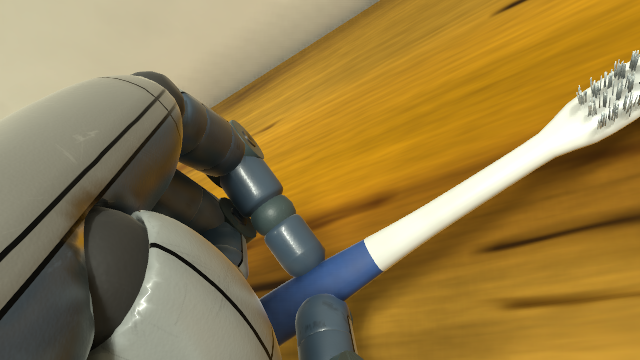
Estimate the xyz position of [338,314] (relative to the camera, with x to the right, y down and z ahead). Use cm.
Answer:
(0.5, 3.6, 14.6)

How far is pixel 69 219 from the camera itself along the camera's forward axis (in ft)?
0.24

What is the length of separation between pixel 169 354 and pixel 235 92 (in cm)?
35.9

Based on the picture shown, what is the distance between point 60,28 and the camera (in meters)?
0.41

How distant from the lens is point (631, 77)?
0.416ft

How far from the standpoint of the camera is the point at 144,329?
0.08 meters

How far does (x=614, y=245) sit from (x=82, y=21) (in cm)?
37.7

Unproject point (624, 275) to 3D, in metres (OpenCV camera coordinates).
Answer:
(0.078, 0.024, 0.140)

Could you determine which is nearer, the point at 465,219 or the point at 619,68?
the point at 619,68

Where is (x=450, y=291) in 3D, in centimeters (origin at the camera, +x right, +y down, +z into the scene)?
(4.2, 3.6, 17.6)

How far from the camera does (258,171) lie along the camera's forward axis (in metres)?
0.16

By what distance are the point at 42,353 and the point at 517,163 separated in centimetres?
11.9

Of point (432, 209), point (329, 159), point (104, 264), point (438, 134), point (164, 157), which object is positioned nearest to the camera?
point (104, 264)

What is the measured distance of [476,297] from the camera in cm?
16.8

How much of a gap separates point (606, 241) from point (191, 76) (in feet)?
1.11

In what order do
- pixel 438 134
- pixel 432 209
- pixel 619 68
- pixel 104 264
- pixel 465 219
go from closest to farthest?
pixel 104 264
pixel 619 68
pixel 432 209
pixel 465 219
pixel 438 134

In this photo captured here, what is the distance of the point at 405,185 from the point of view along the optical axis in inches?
8.67

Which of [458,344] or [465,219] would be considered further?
[465,219]

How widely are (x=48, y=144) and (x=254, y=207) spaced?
0.276ft

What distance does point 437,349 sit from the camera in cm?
16.8

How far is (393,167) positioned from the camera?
0.23 metres

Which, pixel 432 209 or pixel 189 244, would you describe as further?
pixel 432 209

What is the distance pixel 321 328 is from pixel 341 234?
9.2 centimetres
